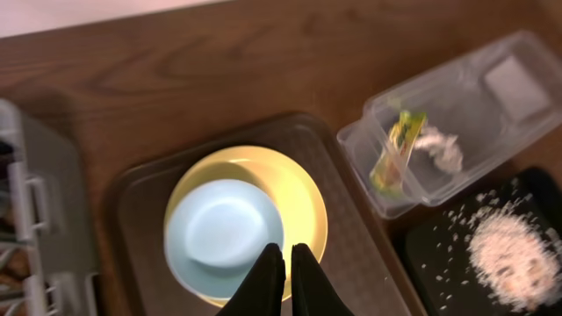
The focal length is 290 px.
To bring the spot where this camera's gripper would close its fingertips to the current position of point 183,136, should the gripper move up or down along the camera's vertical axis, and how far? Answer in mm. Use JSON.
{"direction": "up", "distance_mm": 62}

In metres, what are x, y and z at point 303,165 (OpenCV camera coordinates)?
(0.027, 0.009, 0.385)

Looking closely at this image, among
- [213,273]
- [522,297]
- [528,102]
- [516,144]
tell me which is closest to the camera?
[213,273]

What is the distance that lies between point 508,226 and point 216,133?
0.438 metres

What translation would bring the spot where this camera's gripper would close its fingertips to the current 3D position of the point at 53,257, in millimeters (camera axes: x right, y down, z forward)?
(-191, 49, 140)

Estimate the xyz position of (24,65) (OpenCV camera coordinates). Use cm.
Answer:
(-33.2, -11.9, 36.2)

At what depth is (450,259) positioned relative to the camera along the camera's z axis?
0.377m

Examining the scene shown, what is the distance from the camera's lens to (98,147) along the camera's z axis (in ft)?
1.134

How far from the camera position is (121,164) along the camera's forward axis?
0.343 meters

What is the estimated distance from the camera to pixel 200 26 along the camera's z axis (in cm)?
43.3

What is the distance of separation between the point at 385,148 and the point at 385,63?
0.235m

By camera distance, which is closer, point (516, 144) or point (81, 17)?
point (516, 144)

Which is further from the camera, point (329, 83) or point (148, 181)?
point (329, 83)

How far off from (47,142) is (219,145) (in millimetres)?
176

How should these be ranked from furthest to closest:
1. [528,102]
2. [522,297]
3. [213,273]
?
[528,102]
[522,297]
[213,273]

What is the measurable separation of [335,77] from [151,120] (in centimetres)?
27.6

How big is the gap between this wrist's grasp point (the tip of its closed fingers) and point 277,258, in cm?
1.3

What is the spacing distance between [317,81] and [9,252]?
41.9 centimetres

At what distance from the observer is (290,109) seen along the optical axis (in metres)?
0.413

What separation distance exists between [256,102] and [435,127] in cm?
27.6

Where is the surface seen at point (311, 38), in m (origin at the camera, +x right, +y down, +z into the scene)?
(0.046, -0.197, 0.465)

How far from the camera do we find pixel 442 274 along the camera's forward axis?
1.208 ft

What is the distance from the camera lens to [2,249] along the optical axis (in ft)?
0.920

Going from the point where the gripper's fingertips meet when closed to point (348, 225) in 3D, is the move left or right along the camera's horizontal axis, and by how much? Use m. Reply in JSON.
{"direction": "right", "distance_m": 0.085}

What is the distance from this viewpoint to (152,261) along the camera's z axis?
31.3 centimetres

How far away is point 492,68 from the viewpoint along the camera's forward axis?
1.519 ft

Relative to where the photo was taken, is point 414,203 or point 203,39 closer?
point 414,203
